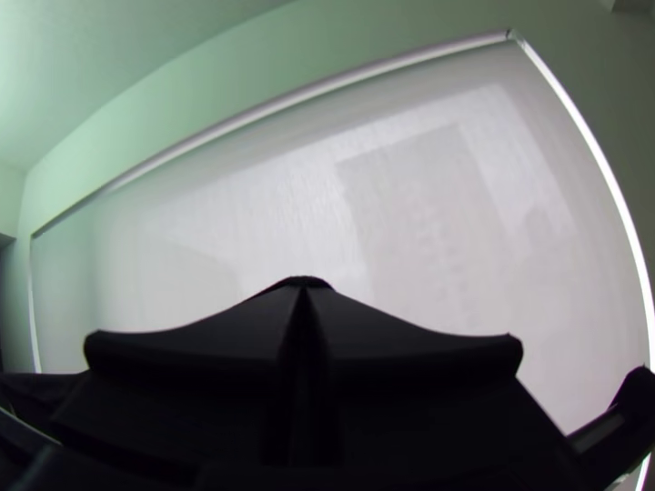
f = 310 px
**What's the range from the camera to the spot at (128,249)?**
70.7 cm

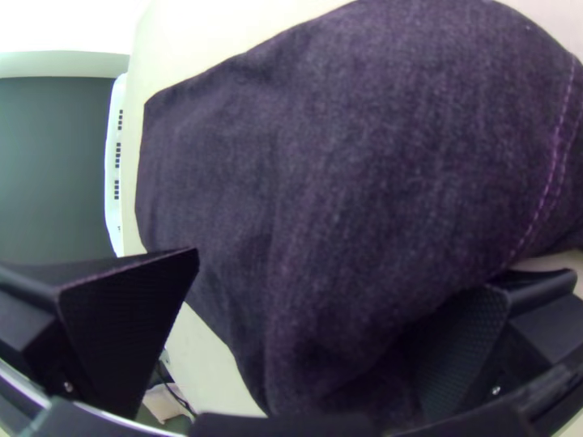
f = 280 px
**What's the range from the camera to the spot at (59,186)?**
111.4 cm

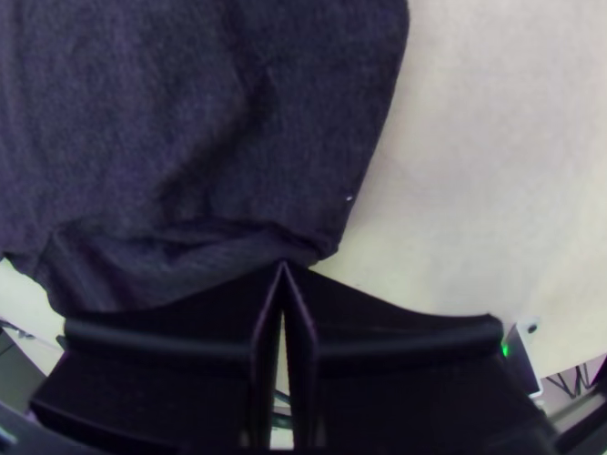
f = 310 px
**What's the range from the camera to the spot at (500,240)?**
13.1 cm

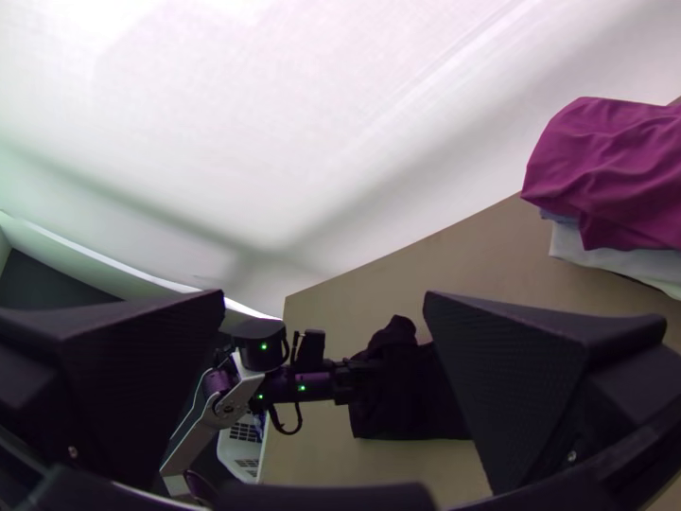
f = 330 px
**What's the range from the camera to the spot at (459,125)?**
46.8 cm

